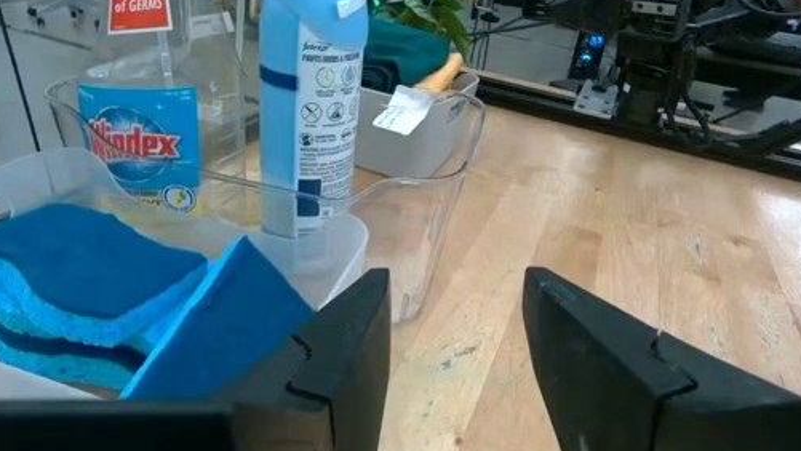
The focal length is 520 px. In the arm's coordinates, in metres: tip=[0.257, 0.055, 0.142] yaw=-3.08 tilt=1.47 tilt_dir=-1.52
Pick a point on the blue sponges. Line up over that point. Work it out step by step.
Blue sponges: at (83, 261)
Going straight down, the gripper lands: below the image
Offset right in the image ≈ -0.144 m
Offset up in the image ≈ 0.102 m
Image right, in the arm's axes = (cos(yaw), sin(yaw)) = (cos(-3.08), sin(-3.08)) = (-0.998, -0.062)
Image up, in the arm's axes = (-sin(yaw), cos(yaw)) = (0.062, -0.998)
Move = offset right · image right + offset up · image up = -0.144 · (-0.998, -0.062) + 0.102 · (0.062, -0.998) = (0.150, -0.093) m
New position = tip + move = (0.257, 0.055) + (0.150, -0.093) = (0.407, -0.038) m
Distance to move = √(0.150² + (-0.093)²) = 0.176 m
Lined up to begin with (within 0.02 m)? 0.176 ≥ 0.02, so no
